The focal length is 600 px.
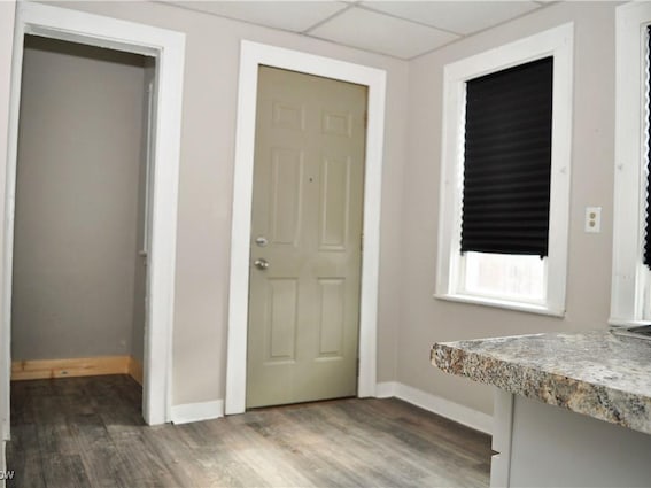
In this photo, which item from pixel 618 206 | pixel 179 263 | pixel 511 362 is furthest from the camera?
pixel 179 263

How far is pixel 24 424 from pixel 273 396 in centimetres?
142

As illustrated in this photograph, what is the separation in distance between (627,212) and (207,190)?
2.22 m

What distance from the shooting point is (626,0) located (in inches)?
110

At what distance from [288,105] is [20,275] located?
239 cm

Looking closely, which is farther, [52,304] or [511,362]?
[52,304]

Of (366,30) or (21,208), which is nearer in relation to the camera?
(366,30)

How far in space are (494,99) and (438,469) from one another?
2096 mm

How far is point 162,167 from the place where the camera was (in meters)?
3.36

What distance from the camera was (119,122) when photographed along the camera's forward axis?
15.5 feet

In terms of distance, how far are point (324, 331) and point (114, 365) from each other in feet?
6.08

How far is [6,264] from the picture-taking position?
296 centimetres

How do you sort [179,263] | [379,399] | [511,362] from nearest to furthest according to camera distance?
[511,362] < [179,263] < [379,399]

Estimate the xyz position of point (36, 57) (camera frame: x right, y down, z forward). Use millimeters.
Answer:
(-2145, -1379, 4391)

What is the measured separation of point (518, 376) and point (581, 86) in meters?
2.42

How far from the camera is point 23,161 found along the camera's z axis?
4367mm

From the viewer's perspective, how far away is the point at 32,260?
4.42m

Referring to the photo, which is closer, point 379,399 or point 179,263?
point 179,263

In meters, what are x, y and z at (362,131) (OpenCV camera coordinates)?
(0.25, -0.76, 4.04)

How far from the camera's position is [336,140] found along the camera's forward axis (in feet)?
12.9

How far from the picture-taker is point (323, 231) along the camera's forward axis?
3916 mm

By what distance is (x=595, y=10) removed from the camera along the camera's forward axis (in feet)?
9.62

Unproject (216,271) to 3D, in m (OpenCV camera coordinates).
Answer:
(-0.65, 0.16, 3.54)
